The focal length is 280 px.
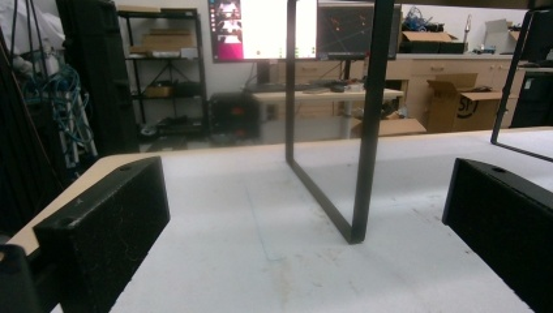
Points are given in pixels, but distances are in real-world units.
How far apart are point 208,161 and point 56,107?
1875 mm

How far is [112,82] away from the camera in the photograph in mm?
1993

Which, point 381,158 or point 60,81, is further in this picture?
point 60,81

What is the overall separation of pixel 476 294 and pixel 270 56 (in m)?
1.603

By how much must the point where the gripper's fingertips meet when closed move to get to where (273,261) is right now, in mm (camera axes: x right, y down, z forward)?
(-12, 67, 89)

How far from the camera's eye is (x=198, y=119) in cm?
306.2

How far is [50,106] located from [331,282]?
1951mm

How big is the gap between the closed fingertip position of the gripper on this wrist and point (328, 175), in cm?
22.3

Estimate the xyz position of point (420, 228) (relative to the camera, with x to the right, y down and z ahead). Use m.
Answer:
(0.122, 0.061, 0.240)

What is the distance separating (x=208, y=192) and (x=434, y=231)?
0.723 ft

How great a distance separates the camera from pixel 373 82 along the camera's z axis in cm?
18.5

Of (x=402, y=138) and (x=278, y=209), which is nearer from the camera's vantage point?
(x=278, y=209)

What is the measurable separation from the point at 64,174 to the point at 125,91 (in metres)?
0.730

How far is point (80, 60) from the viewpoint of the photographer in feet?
6.290

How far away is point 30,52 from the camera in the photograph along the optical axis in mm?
1828

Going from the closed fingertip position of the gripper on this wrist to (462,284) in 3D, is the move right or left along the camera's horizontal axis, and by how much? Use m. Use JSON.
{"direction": "right", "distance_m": 0.109}

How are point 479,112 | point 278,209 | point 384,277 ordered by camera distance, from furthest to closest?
1. point 479,112
2. point 278,209
3. point 384,277

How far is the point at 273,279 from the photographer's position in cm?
18.6

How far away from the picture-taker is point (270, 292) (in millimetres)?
175

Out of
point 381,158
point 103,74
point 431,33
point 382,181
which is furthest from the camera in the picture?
point 431,33

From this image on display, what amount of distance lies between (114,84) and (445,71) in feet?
9.514

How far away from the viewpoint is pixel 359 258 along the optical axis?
20.5cm

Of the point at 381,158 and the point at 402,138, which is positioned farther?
the point at 402,138

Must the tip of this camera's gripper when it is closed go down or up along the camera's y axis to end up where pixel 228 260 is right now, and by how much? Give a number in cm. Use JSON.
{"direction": "down", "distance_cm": 6.7}

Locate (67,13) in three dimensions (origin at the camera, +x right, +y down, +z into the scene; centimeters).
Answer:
(-137.4, -94.0, 184.0)

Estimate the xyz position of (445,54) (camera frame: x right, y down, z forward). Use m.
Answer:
(1.603, -0.981, 2.675)

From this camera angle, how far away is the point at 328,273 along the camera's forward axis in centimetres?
19.1
